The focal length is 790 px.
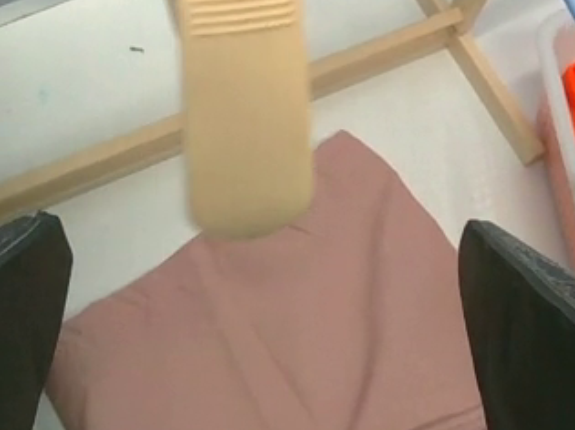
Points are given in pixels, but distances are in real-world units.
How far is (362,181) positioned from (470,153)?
10.6cm

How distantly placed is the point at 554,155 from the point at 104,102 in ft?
1.18

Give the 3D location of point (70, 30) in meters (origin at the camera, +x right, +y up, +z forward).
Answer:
(-0.184, 0.157, 0.658)

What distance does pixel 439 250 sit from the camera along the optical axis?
0.61 m

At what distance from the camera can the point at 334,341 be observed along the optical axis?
1.913 feet

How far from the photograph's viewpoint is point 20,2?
0.67m

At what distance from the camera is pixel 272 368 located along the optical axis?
0.57 meters

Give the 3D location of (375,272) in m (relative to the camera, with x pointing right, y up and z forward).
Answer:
(0.066, -0.042, 0.605)

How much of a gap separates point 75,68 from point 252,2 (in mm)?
528

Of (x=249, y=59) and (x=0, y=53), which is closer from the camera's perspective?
(x=249, y=59)

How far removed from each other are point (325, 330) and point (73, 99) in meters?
0.27

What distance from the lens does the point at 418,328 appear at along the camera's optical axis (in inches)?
23.35

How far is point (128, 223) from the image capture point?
1.963ft

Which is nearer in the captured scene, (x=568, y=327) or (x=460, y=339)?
(x=568, y=327)

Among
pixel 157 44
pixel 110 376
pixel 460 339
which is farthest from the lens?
pixel 157 44

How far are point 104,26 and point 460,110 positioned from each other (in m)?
0.31

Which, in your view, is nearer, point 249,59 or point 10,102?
point 249,59

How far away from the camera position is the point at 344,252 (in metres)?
0.61

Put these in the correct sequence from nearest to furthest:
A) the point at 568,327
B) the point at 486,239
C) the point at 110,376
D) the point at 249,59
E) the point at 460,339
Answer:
1. the point at 568,327
2. the point at 486,239
3. the point at 249,59
4. the point at 110,376
5. the point at 460,339

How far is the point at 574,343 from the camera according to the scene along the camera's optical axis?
0.09 metres

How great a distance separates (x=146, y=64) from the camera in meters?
0.65

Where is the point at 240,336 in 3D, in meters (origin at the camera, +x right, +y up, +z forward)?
(-0.034, -0.085, 0.576)

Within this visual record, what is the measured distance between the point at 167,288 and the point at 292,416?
0.13m
